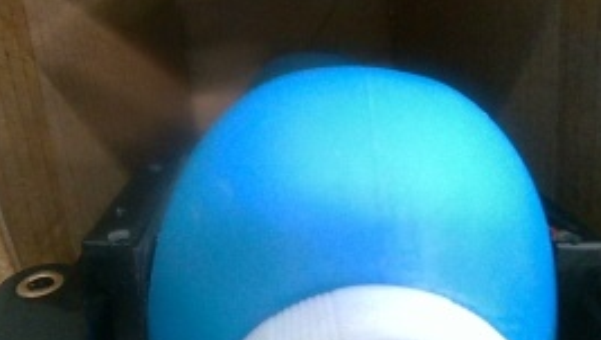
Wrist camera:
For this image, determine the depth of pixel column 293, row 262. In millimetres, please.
64

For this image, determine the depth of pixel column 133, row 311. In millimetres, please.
72

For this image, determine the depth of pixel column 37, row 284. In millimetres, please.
67

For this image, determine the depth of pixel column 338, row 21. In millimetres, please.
243

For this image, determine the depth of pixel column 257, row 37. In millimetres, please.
243

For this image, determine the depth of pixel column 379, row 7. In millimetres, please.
242

